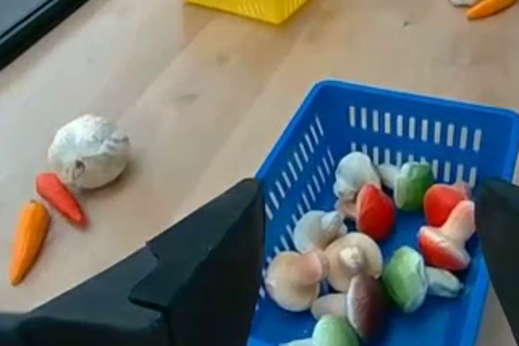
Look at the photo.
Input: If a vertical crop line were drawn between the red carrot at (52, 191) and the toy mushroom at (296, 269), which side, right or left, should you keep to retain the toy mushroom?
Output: right
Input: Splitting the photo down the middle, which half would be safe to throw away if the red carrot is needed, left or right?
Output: right
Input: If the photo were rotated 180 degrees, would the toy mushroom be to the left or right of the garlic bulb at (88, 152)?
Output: left
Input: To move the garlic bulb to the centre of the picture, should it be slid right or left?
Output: right
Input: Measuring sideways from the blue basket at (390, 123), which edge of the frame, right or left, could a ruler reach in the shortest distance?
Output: right
